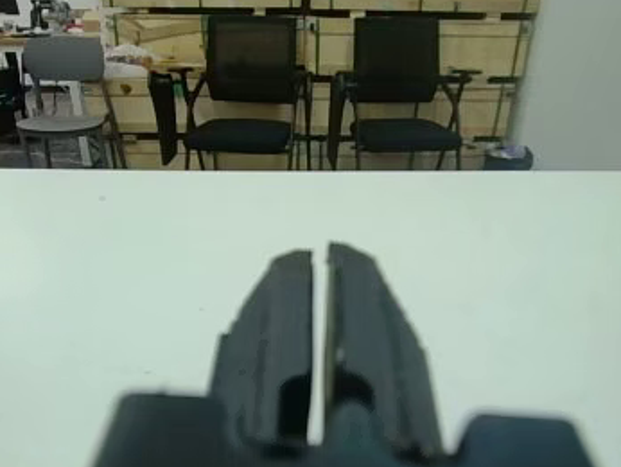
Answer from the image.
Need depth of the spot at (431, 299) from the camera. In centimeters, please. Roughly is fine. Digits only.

36

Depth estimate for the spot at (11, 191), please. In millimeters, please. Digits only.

585

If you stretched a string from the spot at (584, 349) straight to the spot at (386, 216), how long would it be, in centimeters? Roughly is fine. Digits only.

24

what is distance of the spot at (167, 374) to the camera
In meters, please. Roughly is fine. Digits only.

0.28

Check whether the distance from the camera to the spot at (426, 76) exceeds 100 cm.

yep

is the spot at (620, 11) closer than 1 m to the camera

nope

